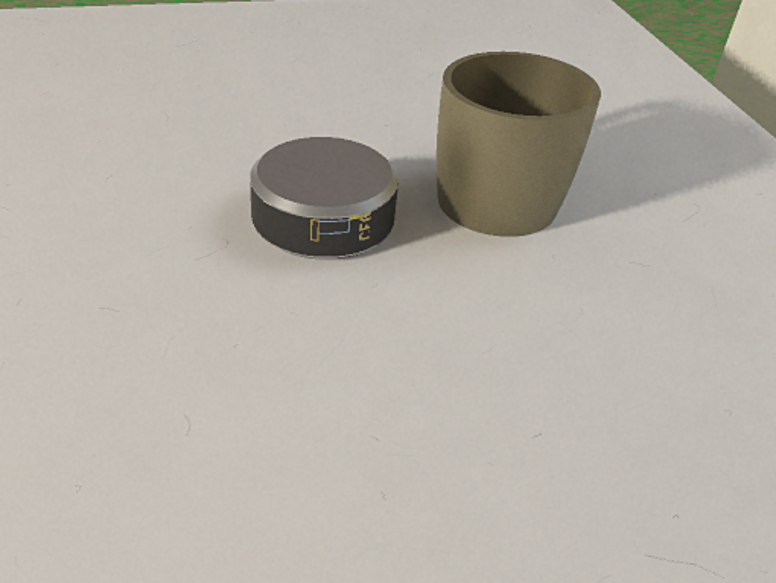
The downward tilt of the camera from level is 38 degrees.
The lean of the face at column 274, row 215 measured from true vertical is 1 degree.
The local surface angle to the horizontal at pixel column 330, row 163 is 0 degrees.
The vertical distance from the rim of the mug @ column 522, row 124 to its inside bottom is 0.075 meters.
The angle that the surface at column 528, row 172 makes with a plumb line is 3 degrees.
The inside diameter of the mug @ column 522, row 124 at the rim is 0.079 meters.
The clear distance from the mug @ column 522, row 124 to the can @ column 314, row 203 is 0.027 meters.
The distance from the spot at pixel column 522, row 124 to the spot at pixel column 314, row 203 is 0.116 meters.
